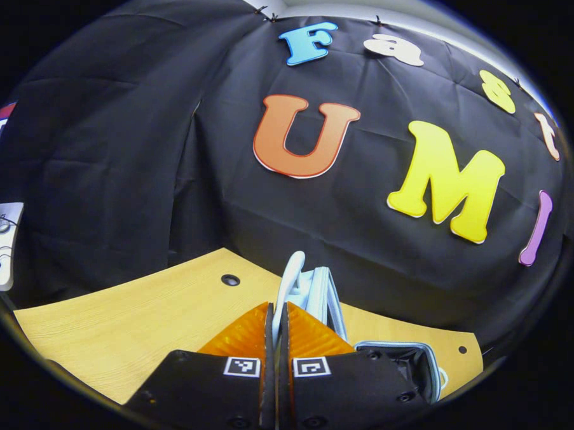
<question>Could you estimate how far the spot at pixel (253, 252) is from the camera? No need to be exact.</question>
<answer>60 centimeters</answer>
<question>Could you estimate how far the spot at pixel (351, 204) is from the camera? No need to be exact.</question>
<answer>49 centimeters</answer>
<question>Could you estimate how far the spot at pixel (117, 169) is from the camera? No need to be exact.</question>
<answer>45 centimeters</answer>
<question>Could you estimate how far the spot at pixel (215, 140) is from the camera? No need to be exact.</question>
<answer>59 centimeters</answer>
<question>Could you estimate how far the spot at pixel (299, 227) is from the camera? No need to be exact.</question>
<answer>54 centimeters</answer>
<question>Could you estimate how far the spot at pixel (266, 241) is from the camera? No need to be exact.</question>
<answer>58 centimeters</answer>
